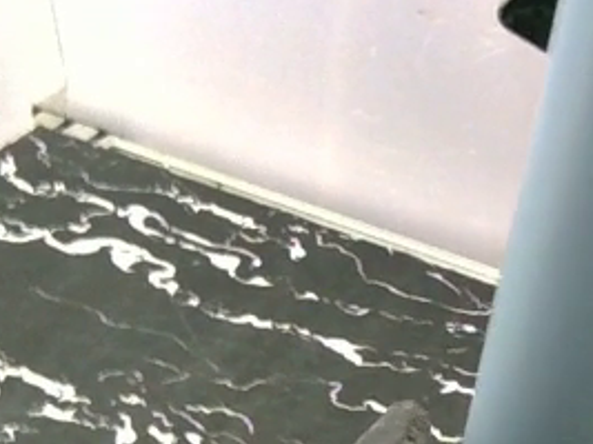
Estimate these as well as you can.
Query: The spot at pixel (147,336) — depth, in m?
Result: 0.596
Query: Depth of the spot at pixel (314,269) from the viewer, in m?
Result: 0.656
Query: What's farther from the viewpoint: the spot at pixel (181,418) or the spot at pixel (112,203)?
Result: spot at pixel (112,203)
